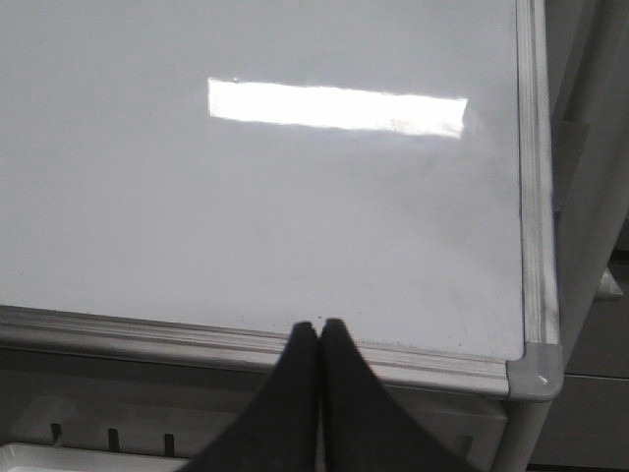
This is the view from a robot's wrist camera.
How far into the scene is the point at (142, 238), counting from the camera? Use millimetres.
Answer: About 278 mm from the camera.
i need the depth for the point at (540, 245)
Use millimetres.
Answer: 284 mm from the camera.
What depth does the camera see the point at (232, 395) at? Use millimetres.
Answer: Somewhere near 294 mm.
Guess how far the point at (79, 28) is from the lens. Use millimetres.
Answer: I'd say 313 mm.
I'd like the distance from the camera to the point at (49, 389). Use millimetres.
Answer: Approximately 308 mm.
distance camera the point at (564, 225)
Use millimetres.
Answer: Close to 284 mm.
